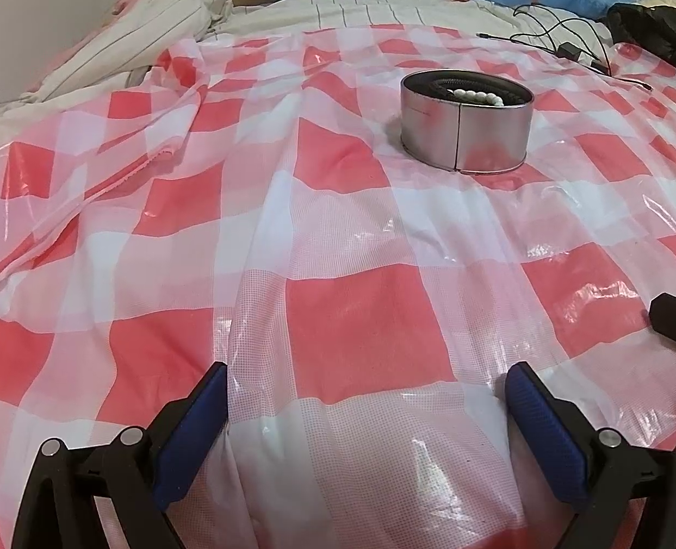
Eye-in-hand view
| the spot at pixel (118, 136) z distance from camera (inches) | 10.2 |
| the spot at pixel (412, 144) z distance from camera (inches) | 8.4 |
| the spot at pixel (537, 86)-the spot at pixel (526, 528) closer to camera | spot at pixel (526, 528) |
